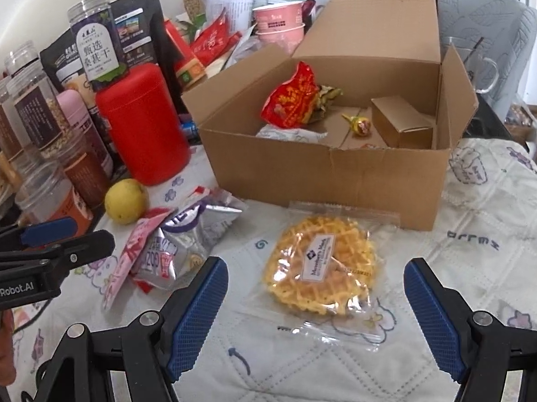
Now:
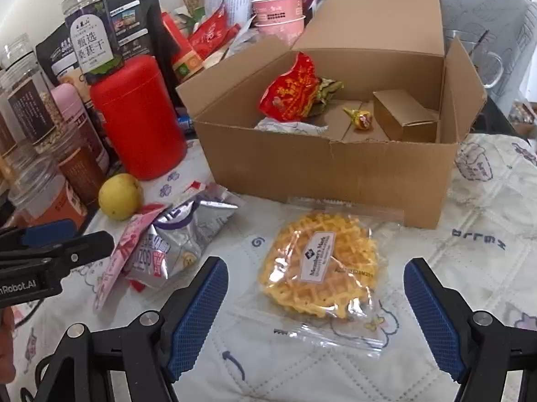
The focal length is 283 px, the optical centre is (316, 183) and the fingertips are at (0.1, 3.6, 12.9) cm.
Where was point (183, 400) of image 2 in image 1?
[184, 399]
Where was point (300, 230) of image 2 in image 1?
[301, 232]
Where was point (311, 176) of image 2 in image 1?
[312, 181]
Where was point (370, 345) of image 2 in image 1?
[368, 341]
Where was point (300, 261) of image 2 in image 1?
[302, 261]
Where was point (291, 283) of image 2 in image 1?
[293, 283]
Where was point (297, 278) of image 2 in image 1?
[299, 277]
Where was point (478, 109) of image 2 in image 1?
[471, 116]
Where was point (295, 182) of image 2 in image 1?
[296, 187]
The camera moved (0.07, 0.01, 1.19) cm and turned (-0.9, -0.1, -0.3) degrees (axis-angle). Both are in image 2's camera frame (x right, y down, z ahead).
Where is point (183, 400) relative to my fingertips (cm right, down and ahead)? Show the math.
In image 1: (184, 399)
Lens distortion: too large to triangulate
Depth ≈ 13.6 cm
Right of the camera ≈ -9.2 cm
Down from the camera ≈ 15.1 cm
From the fingertips = (right, down, depth) - fingertips = (-9.2, 15.1, 13.6) - (0.1, 3.6, 12.9) = (-9.3, 11.5, 0.7) cm
Between the fingers? no
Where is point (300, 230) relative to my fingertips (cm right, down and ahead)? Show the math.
In image 1: (301, 232)
Lens distortion: small
Without the rotation = (301, 232) rotated by (0.9, 0.1, 0.3) degrees = (301, 227)
Shift in y = 227 - 230 = -3 px, too small to triangulate
Depth ≈ 21.3 cm
Right of the camera = (x - centre x) * depth / focal length = (300 - 316) * 21.3 / 283 = -1.2 cm
Down from the camera = (y - centre y) * depth / focal length = (230 - 183) * 21.3 / 283 = 3.5 cm
From the fingertips = (right, down, depth) - fingertips = (-1.2, 3.5, 21.3) - (0.1, 3.6, 12.9) = (-1.3, -0.1, 8.4) cm
Between the fingers? no
